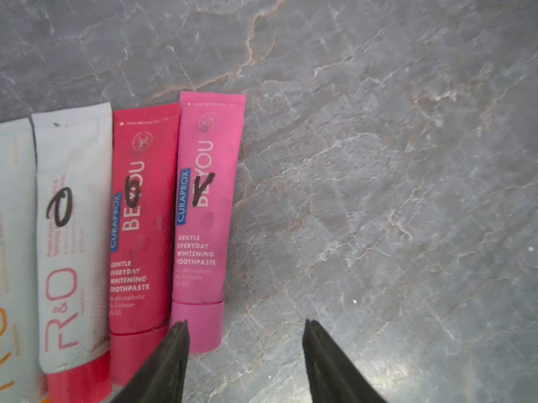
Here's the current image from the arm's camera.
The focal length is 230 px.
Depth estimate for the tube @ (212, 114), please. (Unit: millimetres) about 152 mm
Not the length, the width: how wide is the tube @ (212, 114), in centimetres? about 3.1 cm
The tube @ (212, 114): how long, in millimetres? about 150 mm
